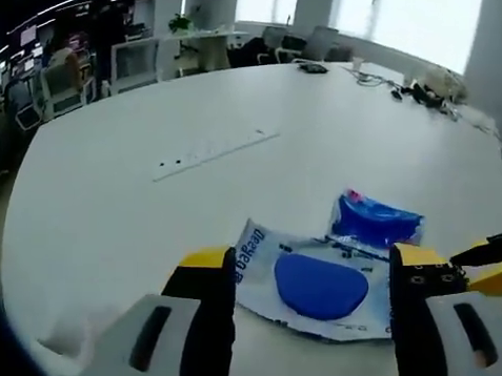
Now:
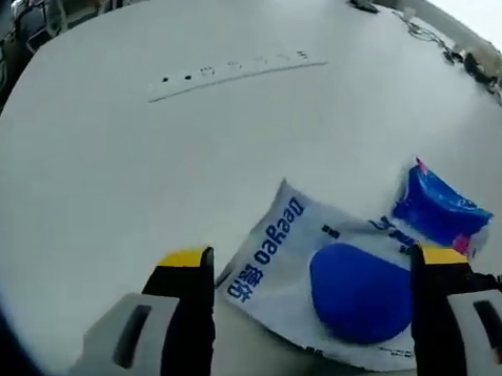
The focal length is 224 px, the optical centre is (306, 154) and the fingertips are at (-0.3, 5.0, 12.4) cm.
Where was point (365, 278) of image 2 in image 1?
[318, 276]
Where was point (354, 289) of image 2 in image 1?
[307, 282]
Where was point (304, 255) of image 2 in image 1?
[269, 263]
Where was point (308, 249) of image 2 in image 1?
[271, 259]
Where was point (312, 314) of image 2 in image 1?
[279, 300]
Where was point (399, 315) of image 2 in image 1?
[349, 299]
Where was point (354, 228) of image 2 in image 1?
[302, 244]
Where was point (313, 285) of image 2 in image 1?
[277, 281]
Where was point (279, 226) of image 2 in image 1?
[249, 245]
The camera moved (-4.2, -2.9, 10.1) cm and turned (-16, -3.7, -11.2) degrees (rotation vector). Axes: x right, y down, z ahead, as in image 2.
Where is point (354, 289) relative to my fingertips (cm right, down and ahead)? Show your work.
Match in image 1: (307, 282)
Lens distortion: noticeable, but triangulation still works here
Without the rotation = (307, 282) rotated by (16, 3.7, 11.2) degrees = (304, 208)
Parallax in y = 208 - 289 = -81 px
Pixels from centre = 208 - 154 = 54 px
Depth = (focal length · move down - pixels from centre · move ahead) / parallax = (224 · (-2.9) - 54 · 10.1) / (-81) = (-649.6 - 545.4) / (-81) = -1195 / (-81) = 14.8 cm
Right of the camera ≈ 3.7 cm
Down from the camera ≈ 10.5 cm
From the fingertips = (right, down, depth) - fingertips = (3.7, 10.5, 14.8) - (-0.3, 5.0, 12.4) = (4.0, 5.5, 2.4) cm
Between the fingers? no
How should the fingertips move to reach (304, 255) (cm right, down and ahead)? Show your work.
Match in image 1: (269, 263)
Lens distortion: too large to triangulate
Depth ≈ 15.6 cm
Right of the camera ≈ -0.1 cm
Down from the camera ≈ 7.6 cm
From the fingertips = (right, down, depth) - fingertips = (-0.1, 7.6, 15.6) - (-0.3, 5.0, 12.4) = (0.2, 2.6, 3.2) cm
Between the fingers? no
